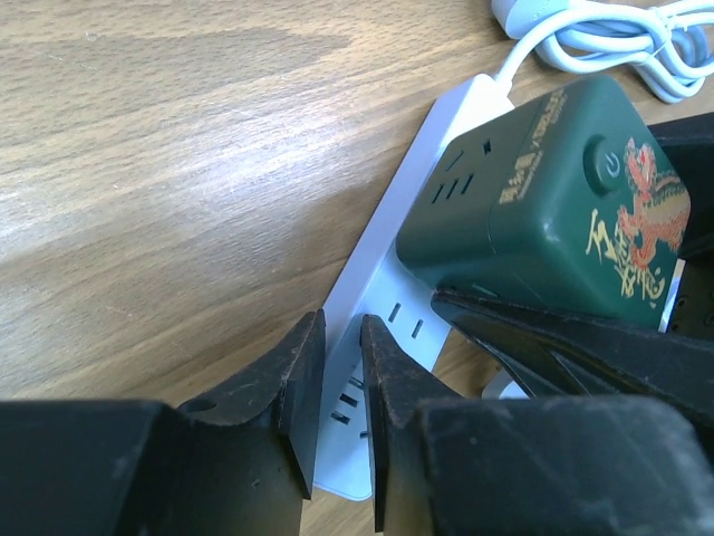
Query: To focus on the dark green cube plug instead of the power strip, should a photographer set the lens nearer or farther?
Result: nearer
Query: To push the dark green cube plug off the nearer of the photo's left and right edges, which side of it do I poke, left or right?
Result: left
Query: Want the dark green cube plug closer to the image centre? Push it from which side, left or right?
Result: right
Query: To touch the power strip, would the camera have to travel farther than the dark green cube plug is from it?
Result: yes
